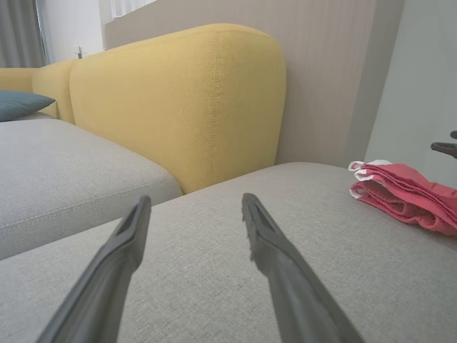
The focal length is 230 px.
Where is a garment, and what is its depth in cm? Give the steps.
Pixel: (418, 200)
Opposite edges: (414, 223), (430, 182)
Size in pixels = √((430 - 414)² + (223 - 182)²) = 44 px
Physical size ≈ 5.3 cm
Distance from the camera = focal length × physical size / size in pixels = 230 × 5.3 / 44 = 27.7 cm
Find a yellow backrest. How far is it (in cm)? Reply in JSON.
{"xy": [176, 104], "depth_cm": 57.0}
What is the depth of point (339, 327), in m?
0.05
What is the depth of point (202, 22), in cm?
84.5
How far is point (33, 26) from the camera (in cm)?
269.1
